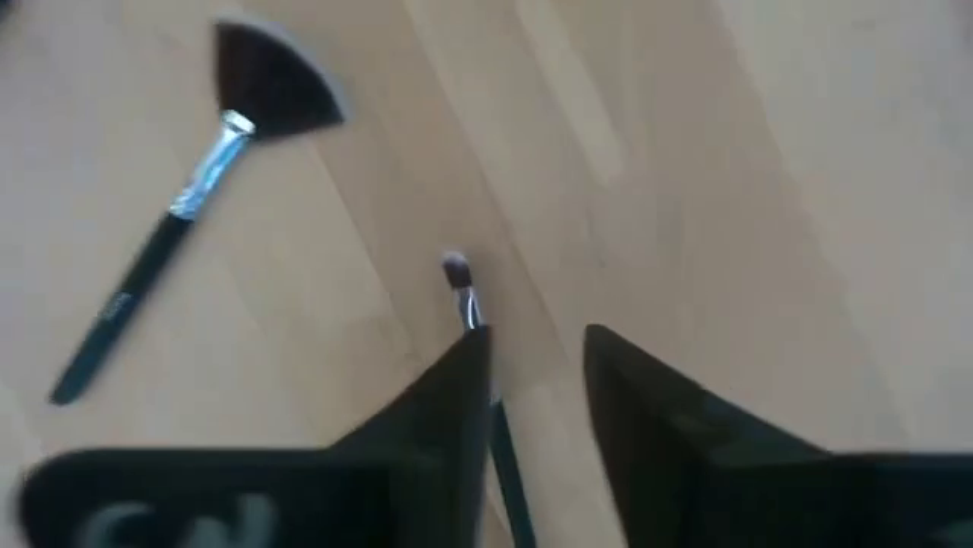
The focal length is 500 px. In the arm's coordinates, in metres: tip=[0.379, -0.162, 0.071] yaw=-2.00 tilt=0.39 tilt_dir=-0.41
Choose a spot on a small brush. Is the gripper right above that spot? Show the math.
Small brush: at (462, 297)
Spot straight below the gripper: (518, 332)
Offset right in the picture ≈ -0.020 m
Offset up in the picture ≈ 0.013 m
Picture right, in the arm's axes = (cos(yaw), sin(yaw)) = (cos(-2.00), sin(-2.00)) = (-0.416, -0.909)
Picture up, in the arm's axes = (-sin(yaw), cos(yaw)) = (0.909, -0.416)
Move = offset right · picture right + offset up · picture up = -0.020 · (-0.416, -0.909) + 0.013 · (0.909, -0.416) = (0.020, 0.013) m
Target = tip + move = (0.379, -0.162) + (0.020, 0.013) = (0.399, -0.149) m
Length of the move = √(0.020² + 0.013²) = 0.024 m
Lined up (within 0.02 m)? 0.024 ≥ 0.02, so no
